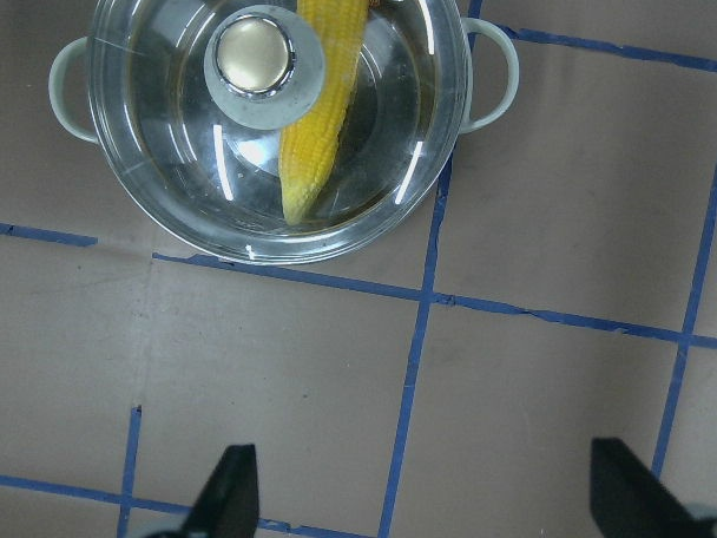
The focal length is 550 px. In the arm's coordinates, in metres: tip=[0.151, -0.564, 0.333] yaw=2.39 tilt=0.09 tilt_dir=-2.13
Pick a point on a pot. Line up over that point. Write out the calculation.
Pot: at (208, 66)
Spot straight below the gripper: (401, 309)
Error right in the picture: about -0.108 m
Error up in the picture: about 0.162 m
Picture right, in the arm's axes = (cos(yaw), sin(yaw)) = (cos(2.39), sin(2.39)) = (-0.731, 0.683)
Picture up, in the arm's axes = (-sin(yaw), cos(yaw)) = (-0.683, -0.731)
Move = error right * picture right + error up * picture up = -0.108 * (-0.731, 0.683) + 0.162 * (-0.683, -0.731) = (-0.032, -0.192) m
New position = tip + move = (0.151, -0.564) + (-0.032, -0.192) = (0.119, -0.756) m
Length of the move = sqrt((-0.032)^2 + (-0.192)^2) = 0.195 m
Already lined up (within 0.02 m)? 0.195 >= 0.02, so no
